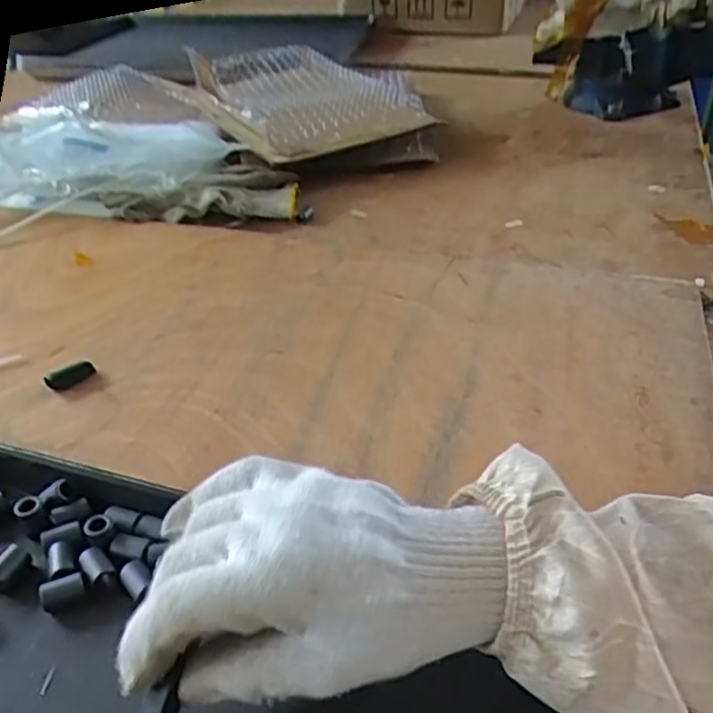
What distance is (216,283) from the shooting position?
1.966 ft

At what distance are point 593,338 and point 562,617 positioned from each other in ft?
0.992

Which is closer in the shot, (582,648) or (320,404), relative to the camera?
(582,648)

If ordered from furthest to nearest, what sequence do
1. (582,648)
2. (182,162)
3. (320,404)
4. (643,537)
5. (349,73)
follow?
(349,73) → (182,162) → (320,404) → (643,537) → (582,648)

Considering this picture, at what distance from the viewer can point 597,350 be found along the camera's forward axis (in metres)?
0.494

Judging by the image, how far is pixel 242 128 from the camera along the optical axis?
89.8 centimetres

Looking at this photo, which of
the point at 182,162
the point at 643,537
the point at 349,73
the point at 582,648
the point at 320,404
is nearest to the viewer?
the point at 582,648

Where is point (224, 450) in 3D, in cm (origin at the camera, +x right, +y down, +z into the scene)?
(-8.3, 5.9, 43.1)

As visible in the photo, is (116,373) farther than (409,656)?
Yes

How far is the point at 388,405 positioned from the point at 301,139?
486mm

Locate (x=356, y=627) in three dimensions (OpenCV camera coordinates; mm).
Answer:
(0, 97, 243)

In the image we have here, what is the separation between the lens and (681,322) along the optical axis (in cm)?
52.1

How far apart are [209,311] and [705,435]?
37.8cm

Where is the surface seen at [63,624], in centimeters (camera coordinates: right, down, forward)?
(-14.4, 13.1, 33.4)

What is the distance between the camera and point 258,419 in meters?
0.453

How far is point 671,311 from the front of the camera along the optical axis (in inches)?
21.04

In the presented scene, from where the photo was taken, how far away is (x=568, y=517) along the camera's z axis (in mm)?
256

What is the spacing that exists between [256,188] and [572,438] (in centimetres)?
50.3

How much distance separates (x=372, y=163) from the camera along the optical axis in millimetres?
857

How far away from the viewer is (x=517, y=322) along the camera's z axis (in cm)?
53.0

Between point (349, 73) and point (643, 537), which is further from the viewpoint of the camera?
point (349, 73)

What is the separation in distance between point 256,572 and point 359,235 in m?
0.492

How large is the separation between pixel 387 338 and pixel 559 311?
0.470ft
